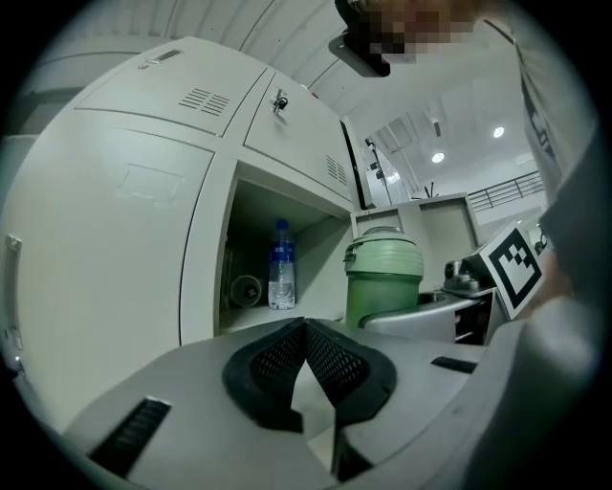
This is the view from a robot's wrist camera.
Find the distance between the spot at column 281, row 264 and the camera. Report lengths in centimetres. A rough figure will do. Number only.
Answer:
34
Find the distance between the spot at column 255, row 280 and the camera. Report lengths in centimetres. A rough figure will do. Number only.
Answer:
36
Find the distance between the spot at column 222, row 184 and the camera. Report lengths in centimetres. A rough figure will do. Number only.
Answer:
14
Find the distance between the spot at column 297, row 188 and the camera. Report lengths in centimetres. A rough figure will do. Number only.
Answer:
22
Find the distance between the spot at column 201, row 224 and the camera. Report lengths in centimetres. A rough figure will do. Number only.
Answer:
12
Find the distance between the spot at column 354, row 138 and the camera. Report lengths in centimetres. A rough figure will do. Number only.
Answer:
39
